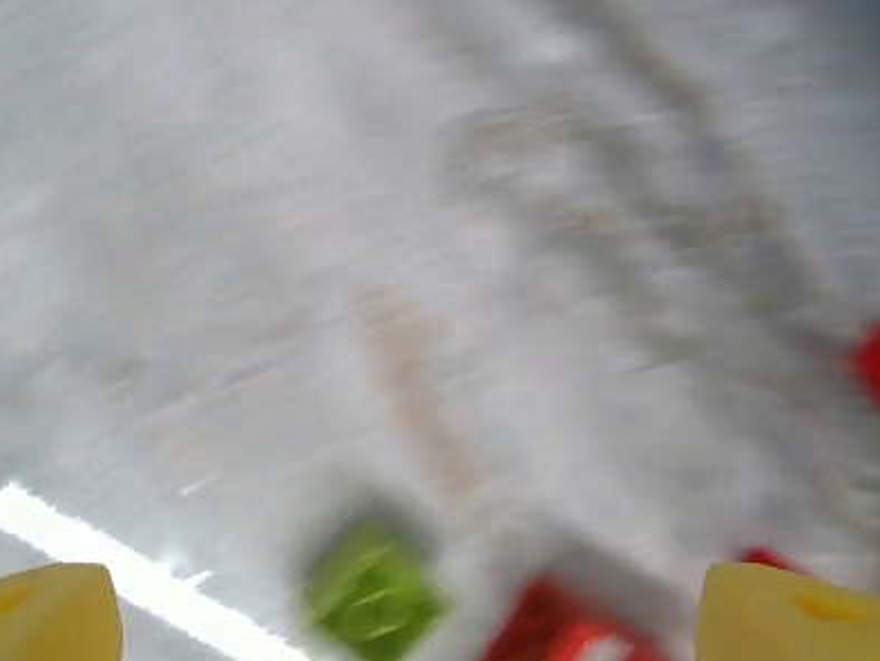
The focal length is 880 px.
Estimate how far the green brick sits to the left or right of the gripper tips. [inches] Tell me briefly. -> Looks like 0.3 in to the left.
How far must the end effector move forward until its tips are level with the green brick (inches)? Tell me briefly. -> Around 4.7 in forward.
